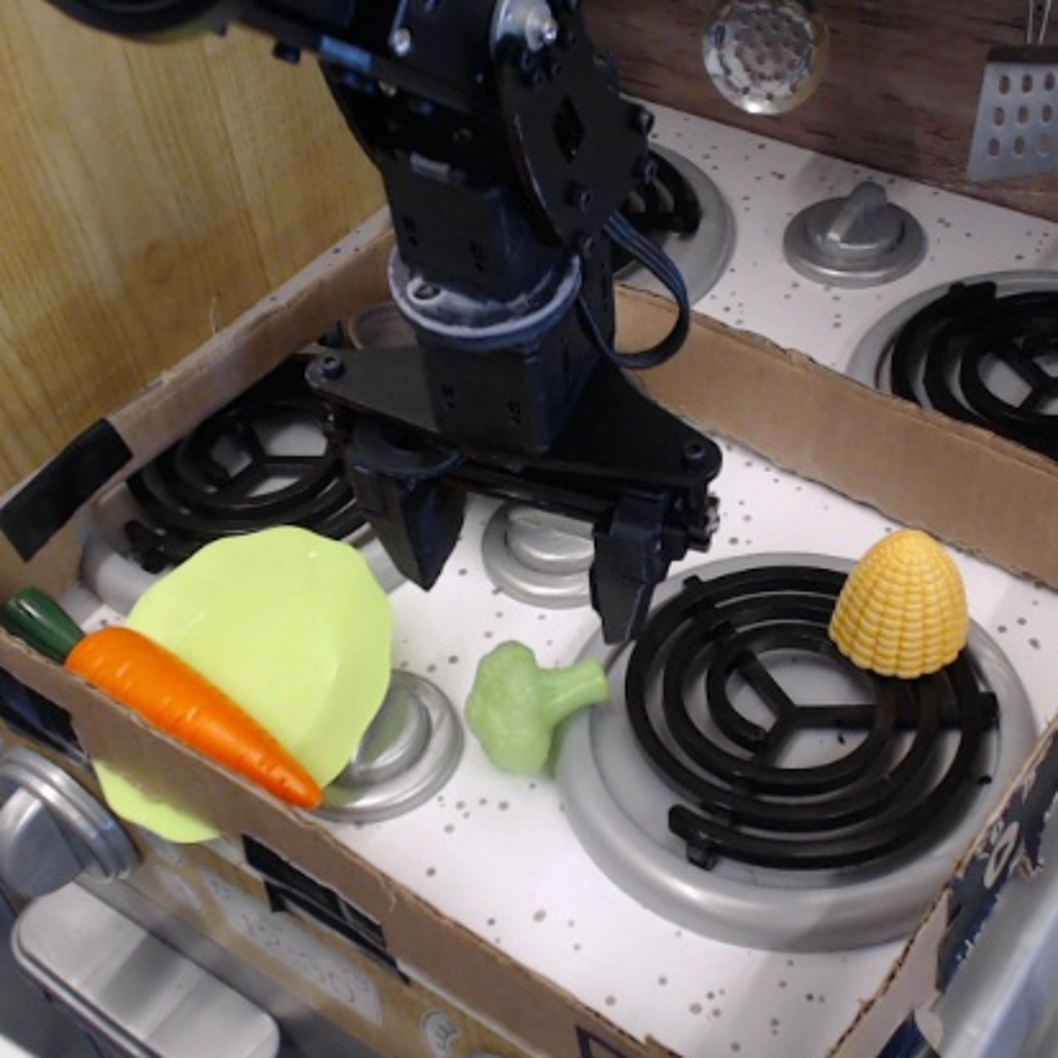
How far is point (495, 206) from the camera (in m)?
0.29
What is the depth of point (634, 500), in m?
0.36
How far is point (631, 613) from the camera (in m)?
0.38
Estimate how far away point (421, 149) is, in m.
0.29
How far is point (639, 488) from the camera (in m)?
0.36
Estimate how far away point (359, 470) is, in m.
0.37
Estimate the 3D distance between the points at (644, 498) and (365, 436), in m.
0.07
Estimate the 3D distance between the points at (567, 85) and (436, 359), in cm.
7.6
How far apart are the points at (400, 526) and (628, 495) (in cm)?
6.4
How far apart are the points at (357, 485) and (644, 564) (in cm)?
7.5
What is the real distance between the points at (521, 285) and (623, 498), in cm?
6.6
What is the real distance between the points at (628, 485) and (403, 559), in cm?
7.5
